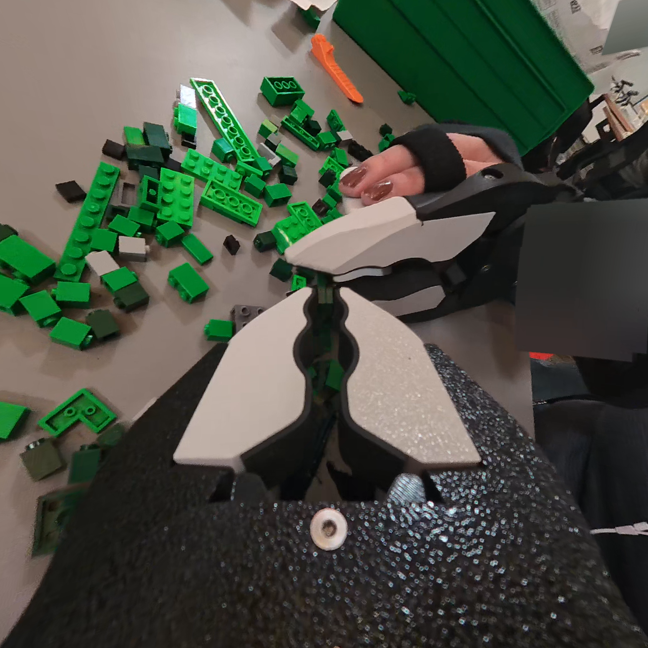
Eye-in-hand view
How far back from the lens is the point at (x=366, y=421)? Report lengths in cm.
7.2 cm

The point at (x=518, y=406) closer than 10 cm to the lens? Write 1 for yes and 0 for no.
0

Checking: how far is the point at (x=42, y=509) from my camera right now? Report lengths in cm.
9.7 cm

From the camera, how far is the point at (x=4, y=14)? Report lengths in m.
0.147 m

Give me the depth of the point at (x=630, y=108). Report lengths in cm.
336.2 cm

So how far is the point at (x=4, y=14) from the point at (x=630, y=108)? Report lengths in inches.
209.2 in

